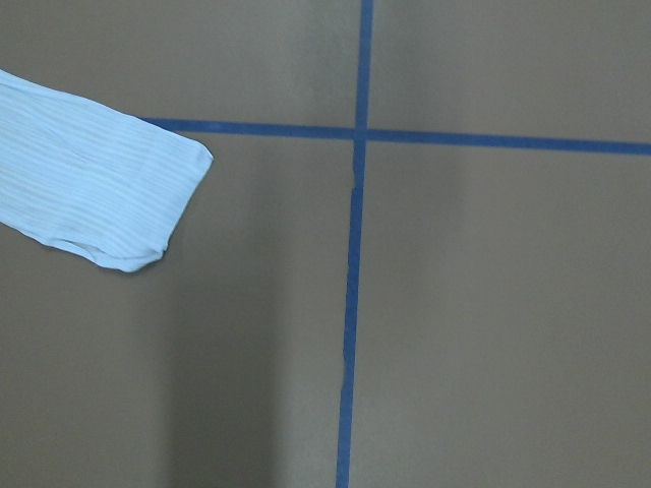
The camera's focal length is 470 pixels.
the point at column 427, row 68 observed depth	38.7 cm.
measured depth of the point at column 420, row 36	38.9 cm.
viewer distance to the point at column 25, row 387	37.4 cm.
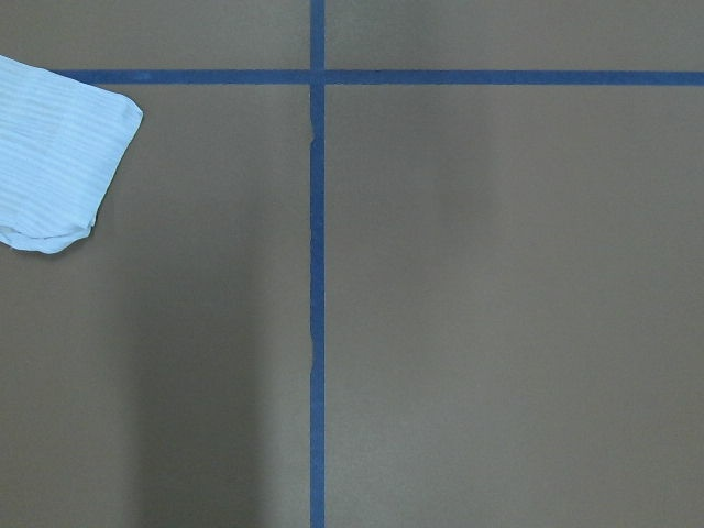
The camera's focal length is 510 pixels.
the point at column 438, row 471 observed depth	35.1 cm.
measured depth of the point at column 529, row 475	35.2 cm.
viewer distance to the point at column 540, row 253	35.4 cm.
